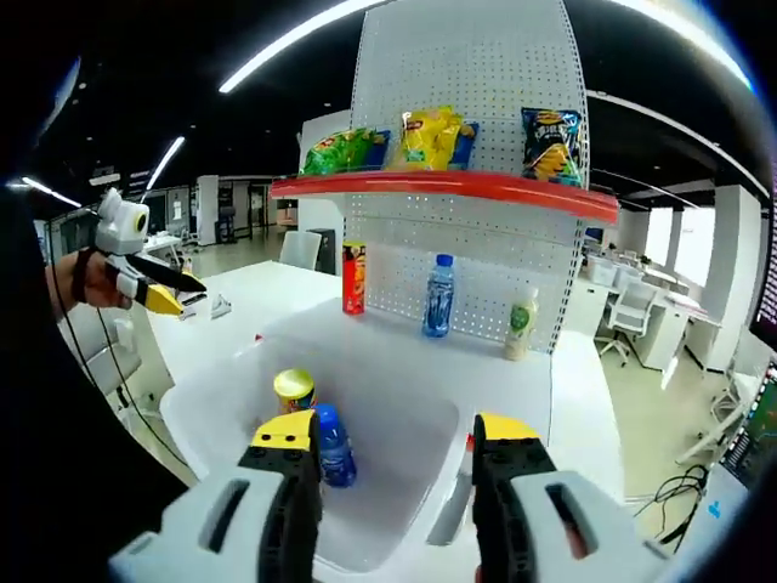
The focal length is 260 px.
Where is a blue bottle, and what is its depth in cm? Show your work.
Location: (441, 279)
Edge pixels: (435, 337), (444, 254)
Span in pixels = √((444 - 435)² + (337 - 254)²) = 83 px
Physical span ≈ 20.9 cm
Depth = focal length × physical span / span in pixels = 260 × 20.9 / 83 = 65.5 cm
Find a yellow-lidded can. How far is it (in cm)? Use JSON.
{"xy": [295, 388], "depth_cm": 36.9}
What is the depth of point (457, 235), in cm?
64.4
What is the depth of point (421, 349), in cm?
59.2
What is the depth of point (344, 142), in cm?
53.1
